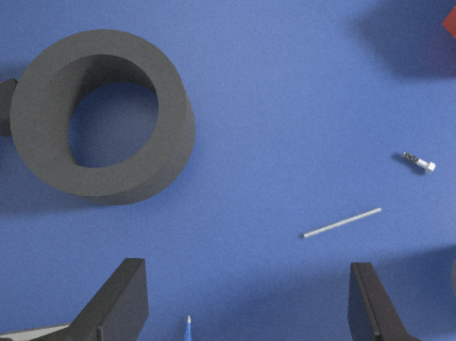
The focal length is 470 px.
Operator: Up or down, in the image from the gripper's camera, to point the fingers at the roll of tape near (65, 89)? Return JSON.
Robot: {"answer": "up"}
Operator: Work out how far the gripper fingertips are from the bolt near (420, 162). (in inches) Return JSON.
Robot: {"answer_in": 8.7}
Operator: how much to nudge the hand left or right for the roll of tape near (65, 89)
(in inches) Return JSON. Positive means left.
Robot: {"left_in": 5.4}
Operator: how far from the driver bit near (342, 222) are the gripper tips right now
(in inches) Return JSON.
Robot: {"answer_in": 7.3}
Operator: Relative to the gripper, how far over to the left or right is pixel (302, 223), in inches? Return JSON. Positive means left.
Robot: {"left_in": -1.1}
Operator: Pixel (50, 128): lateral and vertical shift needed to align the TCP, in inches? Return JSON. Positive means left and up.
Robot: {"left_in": 5.6, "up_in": 1.0}
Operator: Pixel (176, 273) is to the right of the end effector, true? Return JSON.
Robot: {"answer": false}
